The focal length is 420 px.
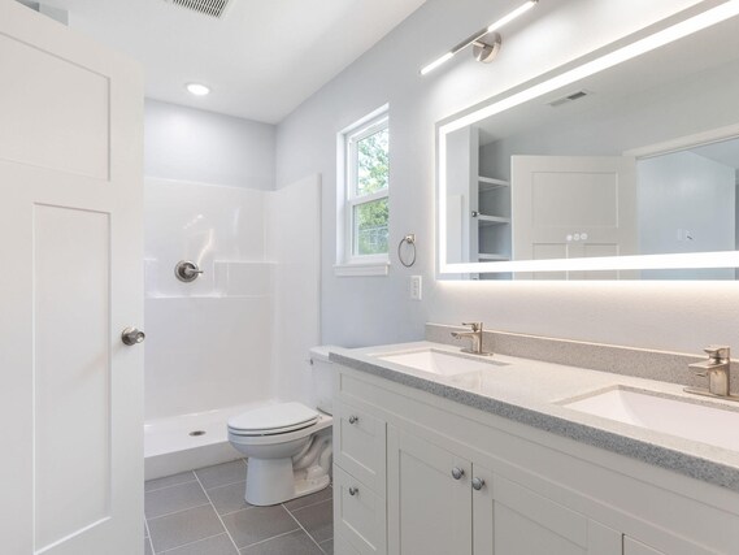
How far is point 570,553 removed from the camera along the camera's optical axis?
83cm

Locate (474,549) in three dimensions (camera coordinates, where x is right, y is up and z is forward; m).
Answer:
(0.26, -0.67, 1.03)

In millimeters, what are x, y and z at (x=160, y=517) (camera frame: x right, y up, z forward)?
(-1029, -1181, 2042)

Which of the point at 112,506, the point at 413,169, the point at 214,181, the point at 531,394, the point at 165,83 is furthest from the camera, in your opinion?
the point at 214,181

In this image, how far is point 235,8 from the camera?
6.67 ft

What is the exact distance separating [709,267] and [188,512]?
238 centimetres

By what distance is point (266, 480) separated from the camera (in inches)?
85.6

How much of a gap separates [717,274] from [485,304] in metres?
0.76

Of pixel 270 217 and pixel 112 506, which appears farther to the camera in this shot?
pixel 270 217

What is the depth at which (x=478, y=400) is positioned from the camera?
101 cm

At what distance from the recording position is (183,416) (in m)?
3.07

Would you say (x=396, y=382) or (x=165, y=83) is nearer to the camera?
(x=396, y=382)

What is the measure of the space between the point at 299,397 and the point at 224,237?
1383 millimetres

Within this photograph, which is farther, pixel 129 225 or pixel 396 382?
pixel 129 225

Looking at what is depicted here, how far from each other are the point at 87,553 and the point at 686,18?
2.50 m

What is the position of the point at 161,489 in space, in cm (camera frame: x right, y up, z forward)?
(-117, -119, 234)

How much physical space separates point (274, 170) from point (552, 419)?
10.5ft

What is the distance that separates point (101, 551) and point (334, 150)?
2325 millimetres

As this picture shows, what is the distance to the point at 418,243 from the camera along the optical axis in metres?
2.03

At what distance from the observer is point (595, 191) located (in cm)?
140

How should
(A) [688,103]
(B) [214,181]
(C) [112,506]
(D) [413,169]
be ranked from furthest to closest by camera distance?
(B) [214,181] → (D) [413,169] → (C) [112,506] → (A) [688,103]

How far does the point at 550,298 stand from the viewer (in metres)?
1.49

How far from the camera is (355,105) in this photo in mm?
2505
